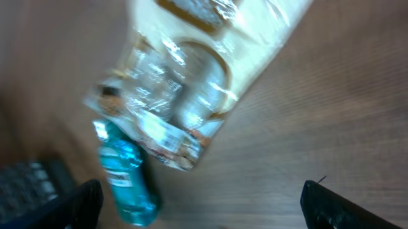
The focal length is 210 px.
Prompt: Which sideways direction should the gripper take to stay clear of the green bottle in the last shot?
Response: right

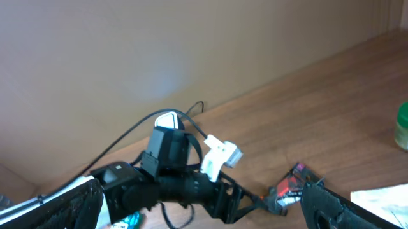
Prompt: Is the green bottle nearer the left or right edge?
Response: right

